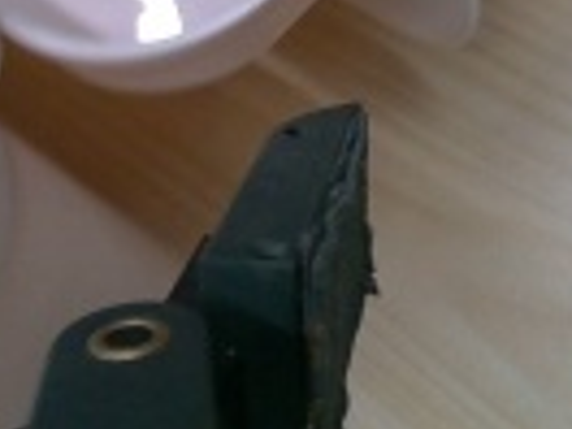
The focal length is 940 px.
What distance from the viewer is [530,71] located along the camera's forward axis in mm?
242

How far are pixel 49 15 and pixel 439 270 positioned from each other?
12.3 centimetres

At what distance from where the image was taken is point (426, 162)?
24.3cm

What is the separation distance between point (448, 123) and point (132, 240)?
3.47 inches

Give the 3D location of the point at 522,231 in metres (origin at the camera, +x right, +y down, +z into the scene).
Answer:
(0.059, 0.004, 0.231)

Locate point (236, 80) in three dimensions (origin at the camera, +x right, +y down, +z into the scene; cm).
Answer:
(-1.3, -3.7, 26.5)

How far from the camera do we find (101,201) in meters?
0.26

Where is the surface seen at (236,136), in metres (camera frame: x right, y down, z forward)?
(-0.012, -0.021, 0.259)

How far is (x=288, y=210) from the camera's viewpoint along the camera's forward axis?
0.08 metres

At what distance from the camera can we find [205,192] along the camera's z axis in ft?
0.84

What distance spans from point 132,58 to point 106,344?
0.07m

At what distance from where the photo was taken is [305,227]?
0.08 meters

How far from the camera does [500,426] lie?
0.721ft

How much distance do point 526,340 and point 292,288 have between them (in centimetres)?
16.0

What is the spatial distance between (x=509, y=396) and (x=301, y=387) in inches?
6.09

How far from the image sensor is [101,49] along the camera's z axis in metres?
0.14

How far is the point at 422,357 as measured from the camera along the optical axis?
22.9 centimetres
